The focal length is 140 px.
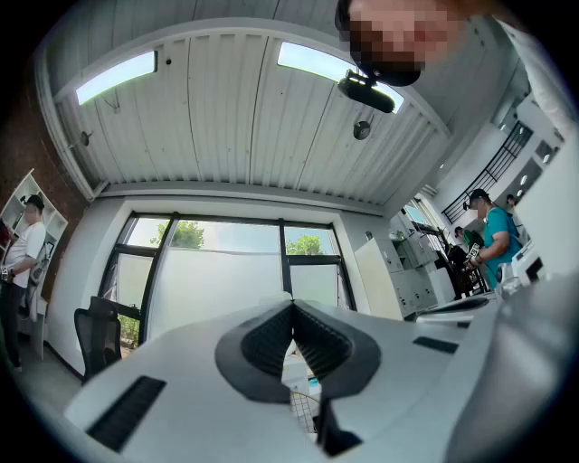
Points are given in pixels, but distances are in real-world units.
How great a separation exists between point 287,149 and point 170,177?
5.652 ft

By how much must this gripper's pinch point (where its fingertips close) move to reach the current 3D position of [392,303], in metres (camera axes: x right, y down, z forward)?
(0.994, 0.646, 0.949)

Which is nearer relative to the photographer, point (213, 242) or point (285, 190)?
point (213, 242)

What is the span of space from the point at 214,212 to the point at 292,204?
1.157 m

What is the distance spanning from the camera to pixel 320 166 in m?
1.740

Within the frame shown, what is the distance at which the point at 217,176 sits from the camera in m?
1.699

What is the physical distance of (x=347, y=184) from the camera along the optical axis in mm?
2023

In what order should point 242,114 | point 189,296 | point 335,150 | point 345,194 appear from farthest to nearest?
1. point 345,194
2. point 335,150
3. point 189,296
4. point 242,114

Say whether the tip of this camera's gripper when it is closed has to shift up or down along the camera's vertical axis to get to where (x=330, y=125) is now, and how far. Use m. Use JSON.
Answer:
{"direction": "up", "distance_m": 1.264}

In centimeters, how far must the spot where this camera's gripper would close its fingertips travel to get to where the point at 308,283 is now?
175.9

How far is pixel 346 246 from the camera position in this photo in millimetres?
1882

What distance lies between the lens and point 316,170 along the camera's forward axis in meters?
1.779

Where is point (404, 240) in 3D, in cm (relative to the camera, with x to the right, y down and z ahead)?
(149.5, 11.7, 146.1)

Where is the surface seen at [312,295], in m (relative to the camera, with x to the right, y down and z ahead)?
(0.298, 0.821, 1.662)

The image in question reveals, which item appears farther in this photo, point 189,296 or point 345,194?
point 345,194

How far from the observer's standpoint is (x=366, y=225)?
7.073 feet

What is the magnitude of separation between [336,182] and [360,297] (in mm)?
1673

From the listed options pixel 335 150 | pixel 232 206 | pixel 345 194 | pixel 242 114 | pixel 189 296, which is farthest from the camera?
pixel 345 194

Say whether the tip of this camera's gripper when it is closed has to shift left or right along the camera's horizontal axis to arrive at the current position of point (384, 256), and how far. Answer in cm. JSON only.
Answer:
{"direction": "right", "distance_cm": 100.8}

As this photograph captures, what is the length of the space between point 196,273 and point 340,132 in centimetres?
243.1

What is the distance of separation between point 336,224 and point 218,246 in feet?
5.963

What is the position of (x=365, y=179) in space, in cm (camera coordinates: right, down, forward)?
(120.5, -84.2, 194.0)

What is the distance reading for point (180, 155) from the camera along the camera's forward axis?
1.328 m

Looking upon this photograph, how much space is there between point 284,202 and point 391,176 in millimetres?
1847

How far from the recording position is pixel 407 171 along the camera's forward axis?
1.779 metres

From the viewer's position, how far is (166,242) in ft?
4.918

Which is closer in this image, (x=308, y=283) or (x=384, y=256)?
(x=384, y=256)
